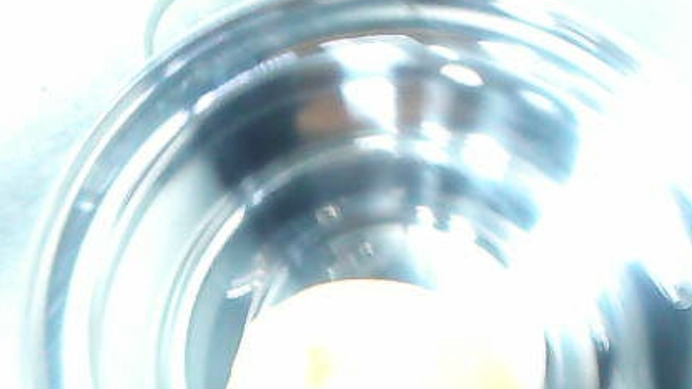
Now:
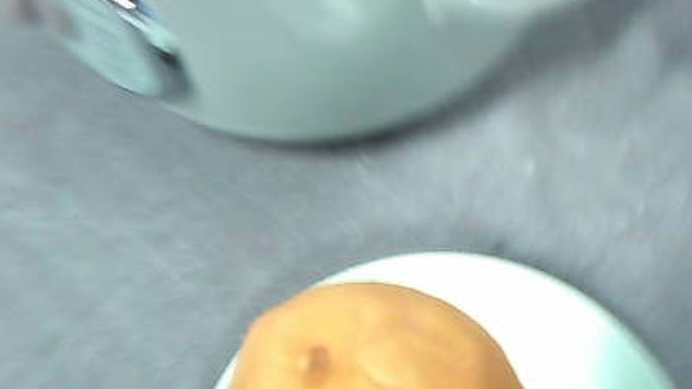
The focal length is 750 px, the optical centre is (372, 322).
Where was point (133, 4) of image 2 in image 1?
out of view
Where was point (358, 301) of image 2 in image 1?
moved
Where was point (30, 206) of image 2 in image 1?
out of view
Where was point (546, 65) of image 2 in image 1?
out of view
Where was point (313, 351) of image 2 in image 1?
moved
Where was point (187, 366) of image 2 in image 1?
out of view
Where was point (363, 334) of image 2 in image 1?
moved
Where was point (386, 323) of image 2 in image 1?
moved
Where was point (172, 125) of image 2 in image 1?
out of view
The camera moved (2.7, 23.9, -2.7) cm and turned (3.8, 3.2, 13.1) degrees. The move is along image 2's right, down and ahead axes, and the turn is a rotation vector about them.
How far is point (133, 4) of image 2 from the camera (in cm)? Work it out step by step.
Same point in image 1: out of view, so can't triangulate
Estimated depth ~ 25.7 cm
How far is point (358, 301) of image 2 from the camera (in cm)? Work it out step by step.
Same point in image 1: it moved, so can't triangulate
Estimated depth ~ 10.8 cm
